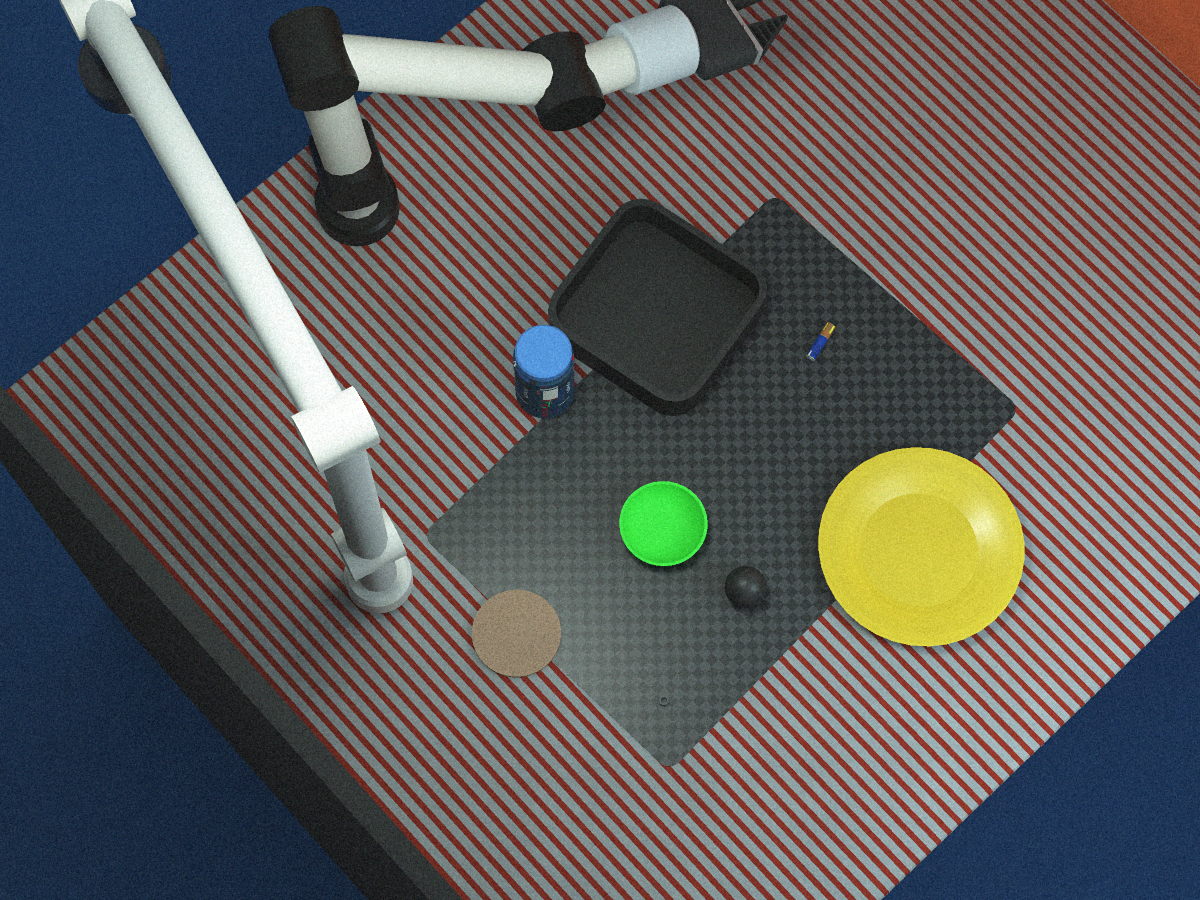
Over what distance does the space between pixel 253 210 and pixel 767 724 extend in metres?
0.782

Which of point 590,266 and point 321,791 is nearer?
point 321,791

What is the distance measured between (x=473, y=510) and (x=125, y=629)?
3.181 ft

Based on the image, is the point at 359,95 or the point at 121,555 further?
the point at 359,95

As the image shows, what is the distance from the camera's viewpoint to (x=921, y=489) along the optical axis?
2556 millimetres

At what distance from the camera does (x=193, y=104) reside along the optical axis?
359.4 cm

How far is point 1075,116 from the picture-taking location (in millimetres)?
2696

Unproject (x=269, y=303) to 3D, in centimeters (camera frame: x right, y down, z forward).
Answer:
(-27.9, -12.4, 207.6)

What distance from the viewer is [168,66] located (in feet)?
7.967

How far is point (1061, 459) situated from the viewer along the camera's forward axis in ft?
8.444

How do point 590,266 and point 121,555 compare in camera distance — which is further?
point 590,266

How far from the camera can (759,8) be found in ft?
8.967

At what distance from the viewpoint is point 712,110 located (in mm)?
2694

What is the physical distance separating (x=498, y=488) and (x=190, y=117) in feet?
4.123

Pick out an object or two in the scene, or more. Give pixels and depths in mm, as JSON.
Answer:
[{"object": "plate", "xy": [921, 546], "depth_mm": 2538}, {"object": "coaster", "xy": [516, 633], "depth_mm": 2506}]

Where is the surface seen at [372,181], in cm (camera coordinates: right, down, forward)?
(-23.3, -27.4, 251.2)

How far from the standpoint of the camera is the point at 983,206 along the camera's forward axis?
2.662m

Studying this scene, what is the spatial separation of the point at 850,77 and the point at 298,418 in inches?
37.28
